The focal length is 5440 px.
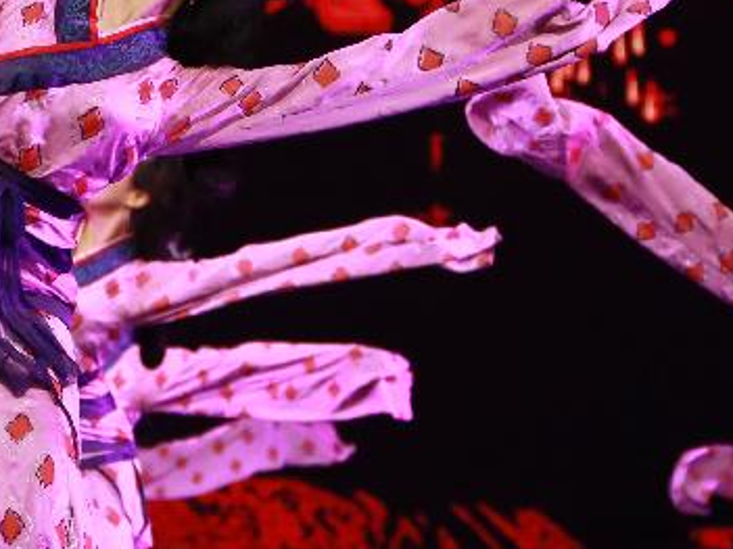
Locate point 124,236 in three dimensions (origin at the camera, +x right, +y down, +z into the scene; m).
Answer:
(-0.45, -0.07, 10.15)

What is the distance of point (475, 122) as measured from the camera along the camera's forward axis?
8118 mm

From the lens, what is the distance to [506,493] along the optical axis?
11.7 metres

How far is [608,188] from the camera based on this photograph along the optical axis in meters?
8.43

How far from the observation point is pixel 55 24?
21.5ft

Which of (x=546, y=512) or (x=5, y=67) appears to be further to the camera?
(x=546, y=512)

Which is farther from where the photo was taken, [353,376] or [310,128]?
[353,376]

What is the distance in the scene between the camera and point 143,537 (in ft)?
31.9

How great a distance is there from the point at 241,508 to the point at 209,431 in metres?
0.25

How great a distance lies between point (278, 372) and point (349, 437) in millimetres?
1297

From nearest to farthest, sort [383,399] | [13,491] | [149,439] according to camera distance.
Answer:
[13,491] < [383,399] < [149,439]

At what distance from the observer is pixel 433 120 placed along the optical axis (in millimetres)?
11990

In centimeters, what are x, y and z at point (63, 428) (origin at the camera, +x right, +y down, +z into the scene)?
(-36, 18, 650)

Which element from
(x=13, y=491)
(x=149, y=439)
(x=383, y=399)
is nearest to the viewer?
(x=13, y=491)

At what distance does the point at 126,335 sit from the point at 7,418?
3692mm

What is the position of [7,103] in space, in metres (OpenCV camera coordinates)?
(-0.42, -0.20, 6.41)

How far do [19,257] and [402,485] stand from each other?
5.33 m

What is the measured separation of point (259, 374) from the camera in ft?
34.8

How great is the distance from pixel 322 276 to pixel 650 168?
1338 mm

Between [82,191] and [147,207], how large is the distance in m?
3.64

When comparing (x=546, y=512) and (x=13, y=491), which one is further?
(x=546, y=512)

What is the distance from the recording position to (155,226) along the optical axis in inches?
403

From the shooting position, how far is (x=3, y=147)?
641 centimetres
